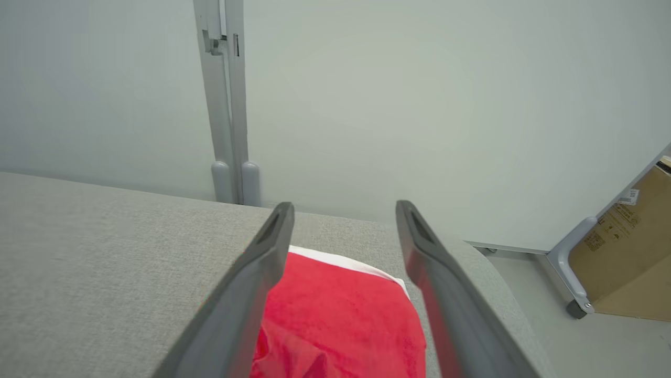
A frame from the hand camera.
Q: How far off is the point at [482, 69] from whoever took this picture? (in cm) Leave out the unit.
A: 42.1
Q: Estimate the camera's range to the point at [586, 139]. (in cm) Leave out the unit.
A: 47.2
Q: What's the distance to the point at [606, 58] from the camera position? (in cm) Leave out the unit.
A: 37.6
Q: What is the distance between the camera and the point at [609, 132]? (in cm) Leave out the unit.
A: 44.8
